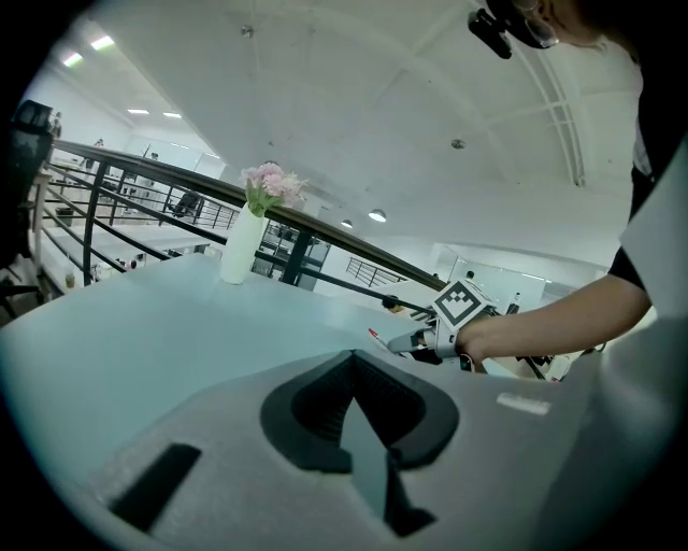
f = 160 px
Give the range difference of the spot at pixel (x=304, y=281) relative to the spot at pixel (x=206, y=258). Report lengths in m. -> 7.71
I need to know if the spot at pixel (x=419, y=235) is closer than 9m to the camera. Write 1 for yes and 0 for no. -> 1
Between the spot at pixel (x=419, y=235) and the spot at pixel (x=352, y=191), what's the distance in m? -> 3.03
What's the z-distance of the spot at pixel (x=352, y=191) from the camera in m? -> 5.65
Check whether the spot at pixel (x=496, y=231) lies at a greater depth than the spot at pixel (x=479, y=277). Write 1 for yes and 0 for no. -> 0
